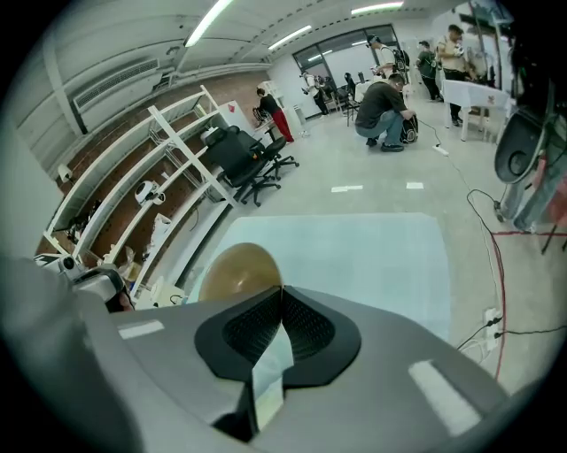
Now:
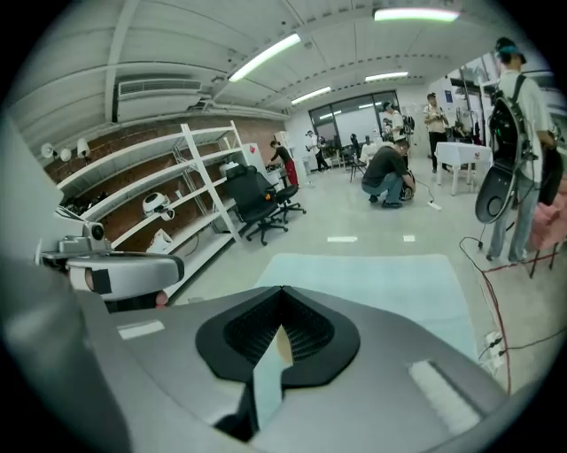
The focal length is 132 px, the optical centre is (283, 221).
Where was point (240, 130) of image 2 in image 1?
[215, 91]
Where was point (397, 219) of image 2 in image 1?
[398, 164]
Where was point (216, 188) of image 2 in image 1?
[200, 158]
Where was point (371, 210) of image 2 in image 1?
[369, 155]
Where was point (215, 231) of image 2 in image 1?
[212, 200]
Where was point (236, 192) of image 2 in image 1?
[221, 158]
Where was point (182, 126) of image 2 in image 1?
[150, 109]
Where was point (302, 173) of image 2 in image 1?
[295, 123]
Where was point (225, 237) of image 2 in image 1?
[222, 205]
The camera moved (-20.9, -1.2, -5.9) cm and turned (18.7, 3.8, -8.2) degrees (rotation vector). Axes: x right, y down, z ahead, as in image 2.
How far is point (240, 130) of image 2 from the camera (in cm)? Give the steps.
Same point in image 1: (215, 91)
Lens distortion: too large to triangulate
Depth ≈ 308.6 cm
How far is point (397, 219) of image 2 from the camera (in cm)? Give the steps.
Same point in image 1: (398, 164)
Lens distortion: too large to triangulate
Depth ≈ 135.9 cm
